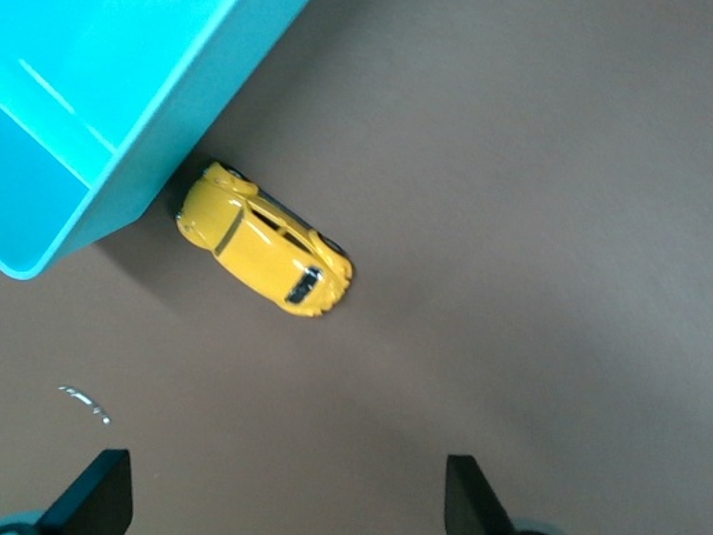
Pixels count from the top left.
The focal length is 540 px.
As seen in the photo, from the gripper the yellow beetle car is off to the left.
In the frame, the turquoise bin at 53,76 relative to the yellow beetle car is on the left.
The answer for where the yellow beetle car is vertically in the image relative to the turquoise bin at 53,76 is down.
